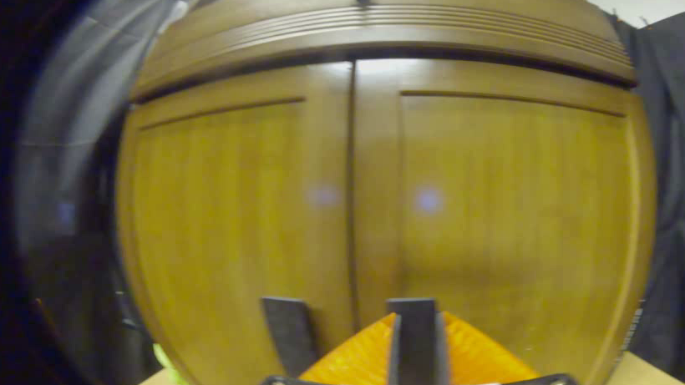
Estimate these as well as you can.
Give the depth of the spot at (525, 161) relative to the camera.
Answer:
approximately 15.3 cm
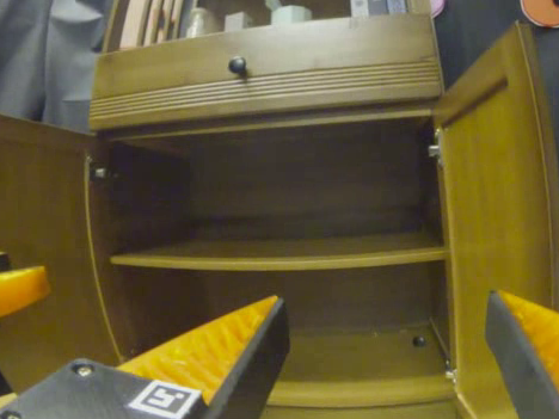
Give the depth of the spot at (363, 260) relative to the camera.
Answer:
approximately 49.5 cm
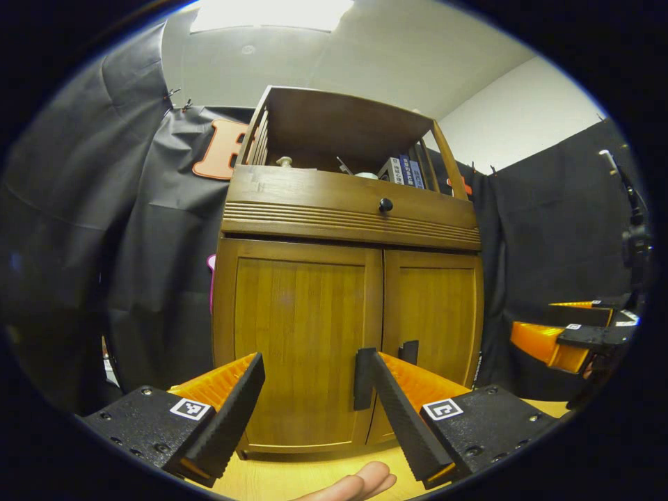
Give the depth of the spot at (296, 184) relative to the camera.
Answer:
approximately 37.2 cm
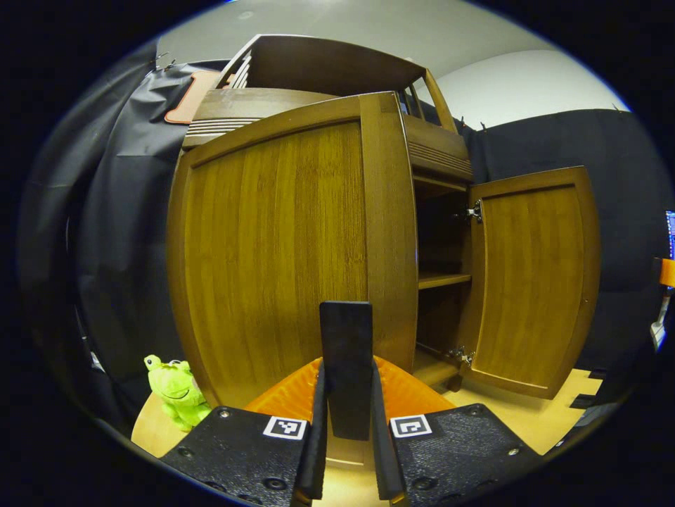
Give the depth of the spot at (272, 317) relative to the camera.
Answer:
approximately 17.3 cm
